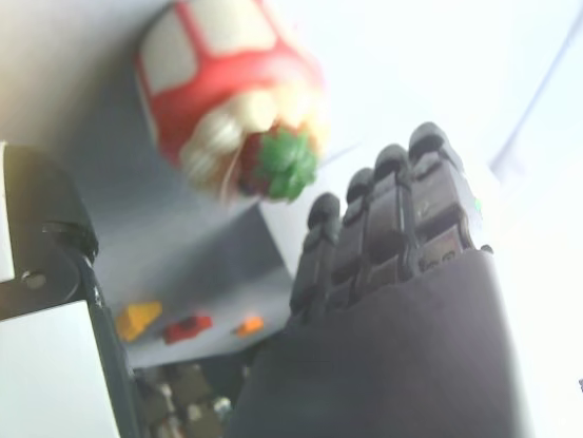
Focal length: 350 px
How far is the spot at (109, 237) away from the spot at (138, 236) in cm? Approx. 1.7 cm
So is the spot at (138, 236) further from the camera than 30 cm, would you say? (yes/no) No
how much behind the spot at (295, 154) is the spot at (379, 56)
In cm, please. Approx. 6.9 cm
